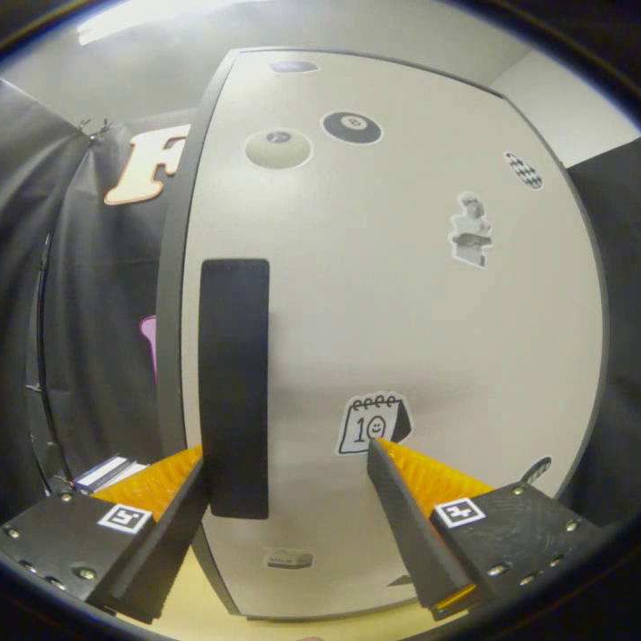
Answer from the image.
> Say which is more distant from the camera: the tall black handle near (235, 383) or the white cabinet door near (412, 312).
My answer is the white cabinet door.
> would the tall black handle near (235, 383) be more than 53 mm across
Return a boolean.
false
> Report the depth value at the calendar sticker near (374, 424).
The calendar sticker near (374, 424) sits about 15.5 cm away.
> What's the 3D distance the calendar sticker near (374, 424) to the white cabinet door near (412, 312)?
About 7.6 cm.
